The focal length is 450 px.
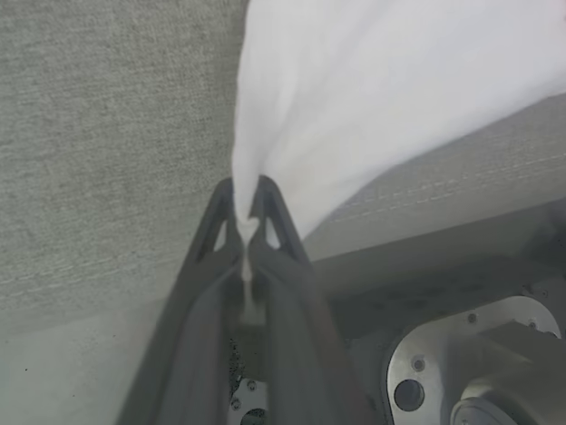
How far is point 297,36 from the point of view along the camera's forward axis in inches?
5.34

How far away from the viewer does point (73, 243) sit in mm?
155

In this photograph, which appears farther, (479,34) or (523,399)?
(523,399)

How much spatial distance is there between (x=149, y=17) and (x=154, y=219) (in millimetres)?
69

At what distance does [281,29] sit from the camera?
0.441 ft

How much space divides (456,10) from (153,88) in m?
0.108

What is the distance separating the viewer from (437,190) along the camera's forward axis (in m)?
0.197

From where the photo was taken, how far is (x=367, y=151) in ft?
0.485

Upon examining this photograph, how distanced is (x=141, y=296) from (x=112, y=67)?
0.277ft

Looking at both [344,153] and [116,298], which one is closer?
[344,153]

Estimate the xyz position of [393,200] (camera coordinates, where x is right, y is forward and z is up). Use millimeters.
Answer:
(47, 191, 6)

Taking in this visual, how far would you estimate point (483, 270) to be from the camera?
471 millimetres

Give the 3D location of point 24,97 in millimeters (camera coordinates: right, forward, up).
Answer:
(-82, 134, 36)

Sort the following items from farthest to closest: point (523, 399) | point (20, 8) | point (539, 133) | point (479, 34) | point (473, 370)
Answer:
point (473, 370), point (523, 399), point (539, 133), point (479, 34), point (20, 8)

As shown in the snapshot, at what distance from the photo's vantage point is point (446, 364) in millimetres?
432

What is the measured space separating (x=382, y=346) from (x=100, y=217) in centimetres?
32.7

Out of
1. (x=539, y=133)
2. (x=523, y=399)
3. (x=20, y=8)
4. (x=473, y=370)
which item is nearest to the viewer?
(x=20, y=8)

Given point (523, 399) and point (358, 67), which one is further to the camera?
point (523, 399)

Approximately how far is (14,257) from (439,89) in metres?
0.158

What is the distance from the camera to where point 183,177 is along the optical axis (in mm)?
156

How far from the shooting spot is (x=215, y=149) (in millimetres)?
155

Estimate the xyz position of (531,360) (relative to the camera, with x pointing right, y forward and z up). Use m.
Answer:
(0.194, 0.366, -0.115)
